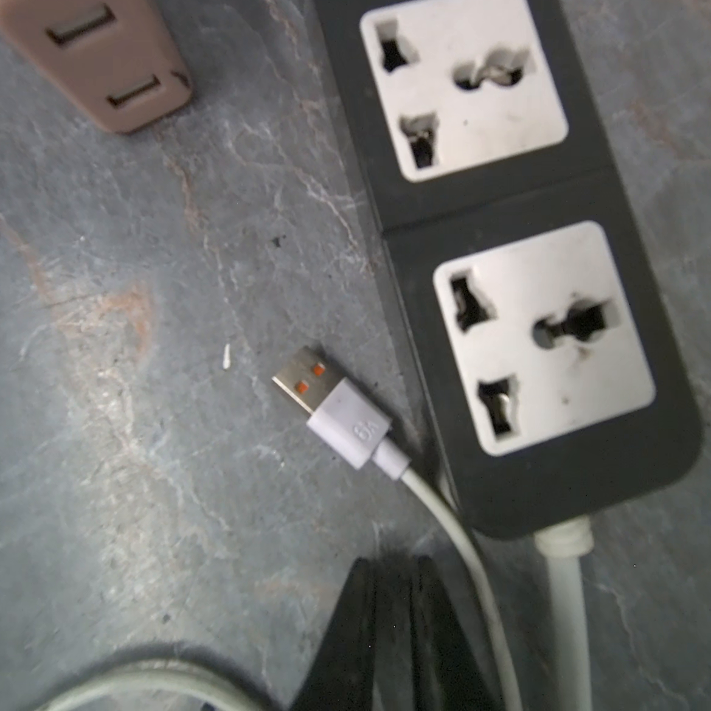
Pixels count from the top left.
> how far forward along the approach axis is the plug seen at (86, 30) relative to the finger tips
around 35mm
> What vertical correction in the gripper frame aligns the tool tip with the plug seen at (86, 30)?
104mm up
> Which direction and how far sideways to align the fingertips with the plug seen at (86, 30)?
62mm left
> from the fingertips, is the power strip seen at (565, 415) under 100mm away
yes
